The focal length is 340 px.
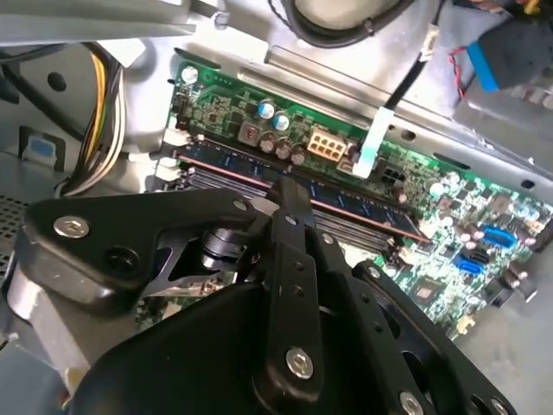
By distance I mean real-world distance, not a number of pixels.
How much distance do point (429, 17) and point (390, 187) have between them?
0.295 ft

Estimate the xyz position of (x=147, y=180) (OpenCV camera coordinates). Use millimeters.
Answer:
(-80, -17, 212)

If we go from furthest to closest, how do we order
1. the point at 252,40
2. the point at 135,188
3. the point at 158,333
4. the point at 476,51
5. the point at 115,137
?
the point at 135,188
the point at 115,137
the point at 252,40
the point at 476,51
the point at 158,333

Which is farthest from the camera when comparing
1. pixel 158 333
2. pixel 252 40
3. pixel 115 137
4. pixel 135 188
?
pixel 135 188

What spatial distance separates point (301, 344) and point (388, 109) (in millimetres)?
136

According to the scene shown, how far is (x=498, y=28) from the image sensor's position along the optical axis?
12.4 cm

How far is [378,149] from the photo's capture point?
0.190 m

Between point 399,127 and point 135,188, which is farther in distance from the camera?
point 135,188

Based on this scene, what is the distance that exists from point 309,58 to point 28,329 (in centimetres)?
16.9

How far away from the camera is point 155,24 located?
0.118 metres

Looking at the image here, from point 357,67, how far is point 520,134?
0.086 metres

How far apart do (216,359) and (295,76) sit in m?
0.157

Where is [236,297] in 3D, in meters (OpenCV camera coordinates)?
(-0.009, 0.021, 0.081)

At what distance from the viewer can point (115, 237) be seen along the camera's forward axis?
0.072 meters

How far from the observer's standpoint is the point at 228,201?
0.358 feet

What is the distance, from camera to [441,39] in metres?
0.175

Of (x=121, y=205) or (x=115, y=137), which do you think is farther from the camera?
(x=115, y=137)

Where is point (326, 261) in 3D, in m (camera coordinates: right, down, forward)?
(0.016, 0.017, 0.108)

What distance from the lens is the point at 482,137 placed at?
16.5cm

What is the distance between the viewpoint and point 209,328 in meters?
0.069

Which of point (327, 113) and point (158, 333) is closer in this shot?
point (158, 333)

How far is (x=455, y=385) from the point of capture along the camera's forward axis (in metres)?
0.079

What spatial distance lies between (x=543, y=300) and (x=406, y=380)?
0.196 metres
